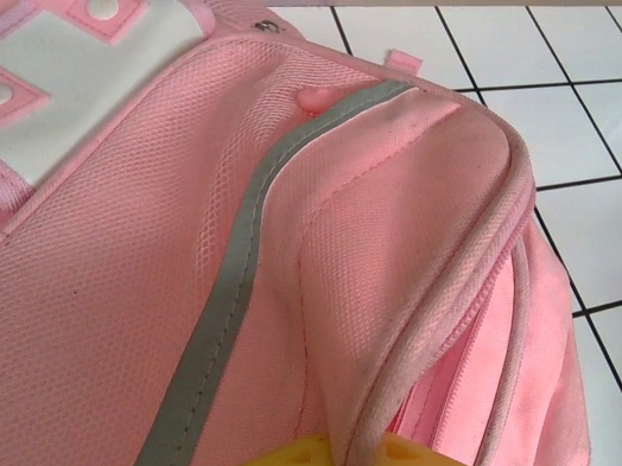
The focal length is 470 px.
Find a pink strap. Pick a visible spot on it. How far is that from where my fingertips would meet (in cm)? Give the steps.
Where the fingertips would meet: at (340, 458), depth ≈ 9.4 cm
Pink strap: at (398, 58), depth ≈ 37.9 cm
Forward = object depth - fingertip depth = 37.9 - 9.4 = 28.5 cm
Right of the fingertips ≈ 5.1 cm
Down from the fingertips ≈ -22.0 cm
Straight-line distance = √(forward² + right² + down²) = √(28.5² + 5.1² + (-22.0)²) = 36.4 cm
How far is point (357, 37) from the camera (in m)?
0.379
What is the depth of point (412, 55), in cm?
38.5
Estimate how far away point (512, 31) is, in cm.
42.7
